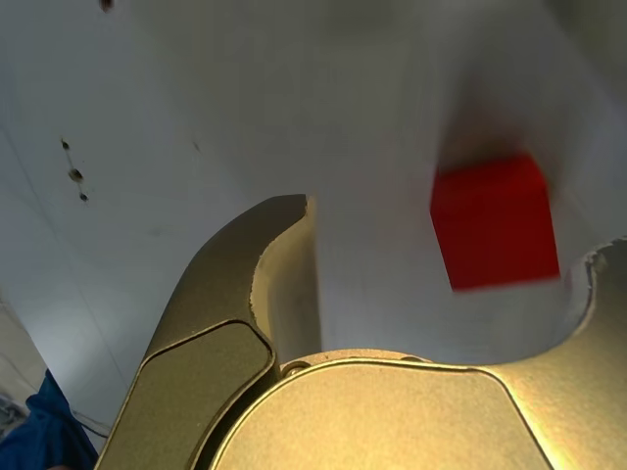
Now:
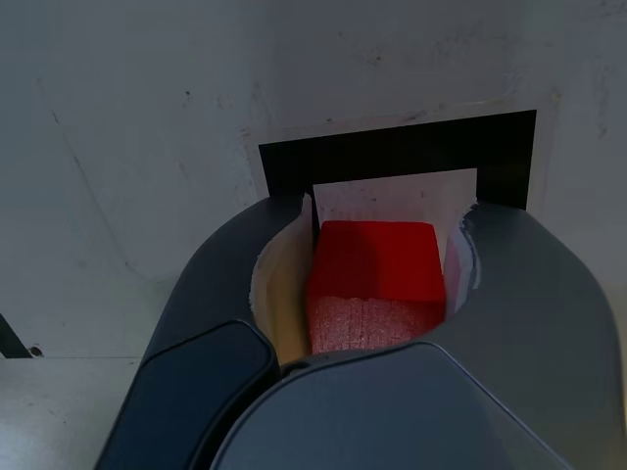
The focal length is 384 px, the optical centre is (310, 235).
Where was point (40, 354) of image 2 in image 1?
out of view
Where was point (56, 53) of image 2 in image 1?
out of view
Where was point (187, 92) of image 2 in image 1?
out of view
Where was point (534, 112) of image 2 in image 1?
out of view
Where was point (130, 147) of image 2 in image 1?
out of view
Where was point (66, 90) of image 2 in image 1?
out of view
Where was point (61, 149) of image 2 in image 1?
out of view
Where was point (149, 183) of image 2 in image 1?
out of view
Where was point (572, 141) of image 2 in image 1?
out of view
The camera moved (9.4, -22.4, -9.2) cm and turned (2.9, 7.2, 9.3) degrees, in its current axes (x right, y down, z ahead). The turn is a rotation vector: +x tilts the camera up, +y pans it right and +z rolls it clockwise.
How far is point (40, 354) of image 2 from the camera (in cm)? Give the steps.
Match in image 1: out of view, so can't triangulate
Depth by eye ≈ 22.8 cm
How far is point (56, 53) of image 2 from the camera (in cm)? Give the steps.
Match in image 1: out of view, so can't triangulate
Depth by eye ≈ 13.9 cm
